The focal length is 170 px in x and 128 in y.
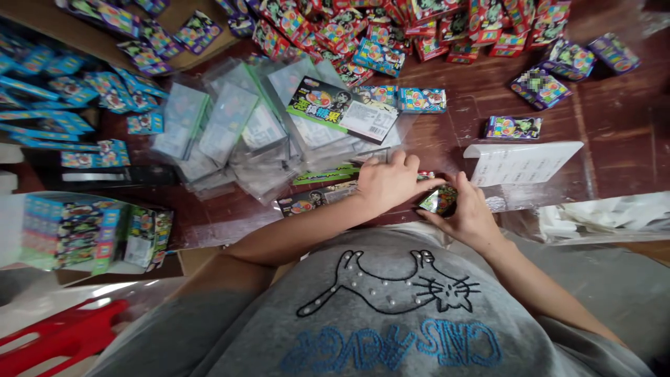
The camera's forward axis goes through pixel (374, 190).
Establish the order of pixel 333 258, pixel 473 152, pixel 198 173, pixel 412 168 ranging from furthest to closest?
1. pixel 198 173
2. pixel 473 152
3. pixel 412 168
4. pixel 333 258

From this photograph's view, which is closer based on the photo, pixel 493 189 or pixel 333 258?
pixel 333 258

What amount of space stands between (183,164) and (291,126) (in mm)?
274

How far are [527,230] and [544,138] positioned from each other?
0.506 m

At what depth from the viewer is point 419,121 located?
30.7 centimetres

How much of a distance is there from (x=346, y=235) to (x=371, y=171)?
17.7 centimetres

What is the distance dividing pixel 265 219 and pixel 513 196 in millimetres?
497

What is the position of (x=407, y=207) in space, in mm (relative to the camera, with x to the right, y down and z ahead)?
(64, 44, 325)

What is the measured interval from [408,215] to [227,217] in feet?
1.299

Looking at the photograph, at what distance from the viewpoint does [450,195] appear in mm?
303

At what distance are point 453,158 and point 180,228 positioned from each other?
629 millimetres

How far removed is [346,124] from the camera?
0.285 m

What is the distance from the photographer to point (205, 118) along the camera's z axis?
13.09 inches

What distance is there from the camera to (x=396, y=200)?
0.246 metres

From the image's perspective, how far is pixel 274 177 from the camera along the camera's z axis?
336mm

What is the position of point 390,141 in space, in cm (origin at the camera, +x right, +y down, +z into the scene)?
(2.9, -11.5, 30.0)

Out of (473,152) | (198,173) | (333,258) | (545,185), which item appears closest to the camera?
(333,258)

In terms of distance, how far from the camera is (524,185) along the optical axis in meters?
0.304

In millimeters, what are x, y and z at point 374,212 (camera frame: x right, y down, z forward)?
(1, 41, 239)

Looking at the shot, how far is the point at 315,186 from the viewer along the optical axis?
0.342 metres

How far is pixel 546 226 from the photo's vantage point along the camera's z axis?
1.910 feet
